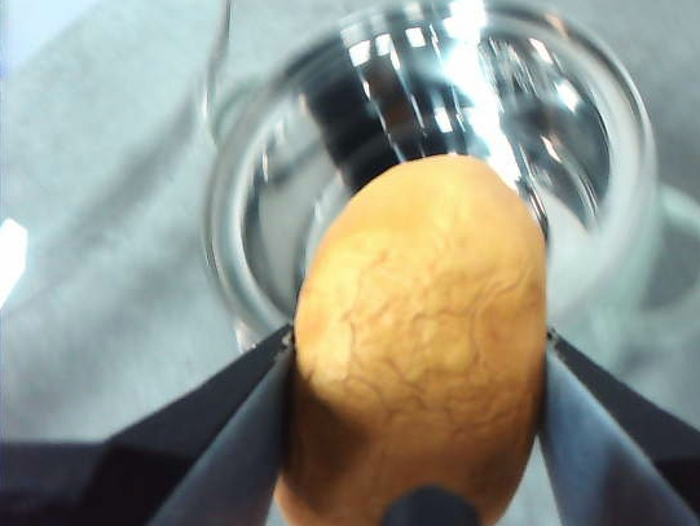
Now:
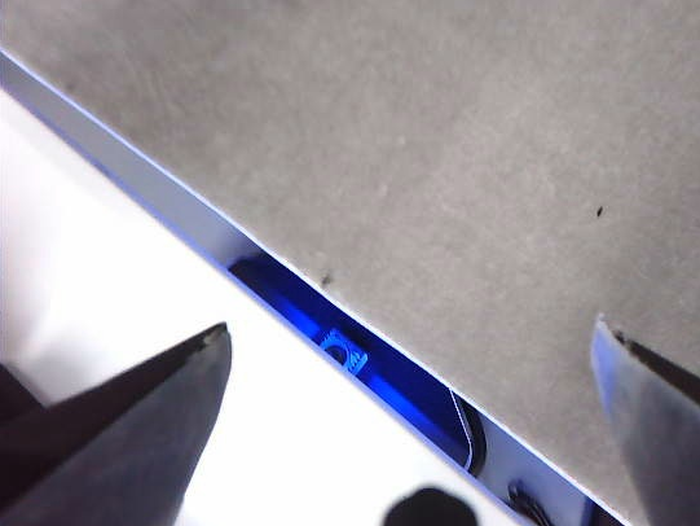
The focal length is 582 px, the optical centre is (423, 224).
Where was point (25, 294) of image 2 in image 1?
out of view
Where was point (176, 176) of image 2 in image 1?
out of view
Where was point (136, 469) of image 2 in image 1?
on the gripper
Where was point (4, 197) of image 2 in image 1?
out of view
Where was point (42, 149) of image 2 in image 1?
out of view
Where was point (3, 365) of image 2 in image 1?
out of view
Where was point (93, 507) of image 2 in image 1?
on the gripper
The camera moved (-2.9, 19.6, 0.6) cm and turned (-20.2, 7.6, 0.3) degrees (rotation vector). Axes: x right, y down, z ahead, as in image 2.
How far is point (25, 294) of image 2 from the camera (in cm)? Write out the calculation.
Match in image 1: out of view, so can't triangulate
Estimated depth ≈ 35.7 cm
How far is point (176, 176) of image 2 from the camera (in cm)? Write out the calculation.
Match in image 1: out of view, so can't triangulate
Estimated depth ≈ 36.4 cm
